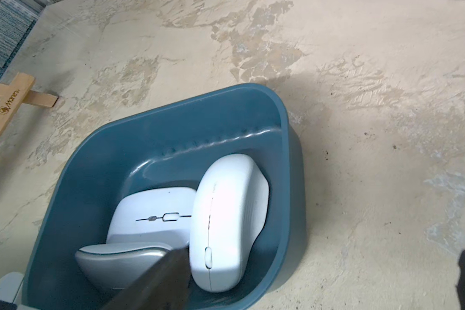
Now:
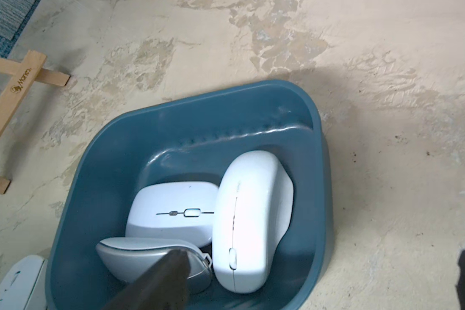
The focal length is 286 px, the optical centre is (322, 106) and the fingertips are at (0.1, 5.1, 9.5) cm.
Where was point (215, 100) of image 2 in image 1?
[192, 106]
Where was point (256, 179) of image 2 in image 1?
[232, 180]
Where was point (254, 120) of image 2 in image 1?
[232, 126]
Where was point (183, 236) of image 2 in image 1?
[161, 239]
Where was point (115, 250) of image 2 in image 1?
[94, 256]
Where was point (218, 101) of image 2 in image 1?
[196, 108]
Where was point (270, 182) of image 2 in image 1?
[245, 182]
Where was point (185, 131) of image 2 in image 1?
[166, 140]
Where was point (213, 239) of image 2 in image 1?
[190, 239]
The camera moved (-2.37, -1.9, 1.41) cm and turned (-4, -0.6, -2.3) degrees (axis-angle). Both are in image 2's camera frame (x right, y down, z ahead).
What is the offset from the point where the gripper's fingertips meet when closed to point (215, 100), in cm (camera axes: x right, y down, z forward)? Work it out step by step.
Same point in image 1: (192, 106)
Lens distortion: small
Without the rotation = (192, 106) rotated by (4, 0.6, 2.3) degrees = (196, 81)
Disparity in x = 196 − 215 = -19 px
Pixels from centre = 196 − 322 = -126 px
Depth = (focal length × move right − pixels from centre × move ahead) ÷ disparity = (286 × (-2.37) − (-126) × 1.41) ÷ (-19) = (-677.82 − (-177.66)) ÷ (-19) = -500.16 ÷ (-19) = 26.3 cm
Right of the camera = (x − centre x) × depth ÷ focal length = (215 − 322) × 26.3 ÷ 286 = -9.8 cm
Down from the camera = (y − centre y) × depth ÷ focal length = (100 − 106) × 26.3 ÷ 286 = -0.6 cm
From the fingertips = (right, down, depth) − fingertips = (-9.8, -0.6, 26.3) − (0.1, 5.1, 9.5) = (-9.9, -5.7, 16.8) cm
Would the fingertips close on that exact spot? no
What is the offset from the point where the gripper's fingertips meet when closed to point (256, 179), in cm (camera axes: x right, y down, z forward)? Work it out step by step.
Same point in image 1: (232, 180)
Lens distortion: small
Without the rotation = (232, 180) rotated by (4, 0.6, 2.3) degrees = (234, 155)
Disparity in y = 155 − 179 = -24 px
Pixels from centre = 155 − 106 = 49 px
Depth = (focal length × move down − pixels from centre × move ahead) ÷ disparity = (286 × (-1.9) − 49 × 1.41) ÷ (-24) = (-543.4 − 69.09) ÷ (-24) = -612.49 ÷ (-24) = 25.5 cm
Right of the camera ≈ -5.9 cm
Down from the camera ≈ 6.1 cm
From the fingertips = (right, down, depth) − fingertips = (-5.9, 6.1, 25.5) − (0.1, 5.1, 9.5) = (-6.0, 1.0, 16.0) cm
Would the fingertips close on that exact spot? no
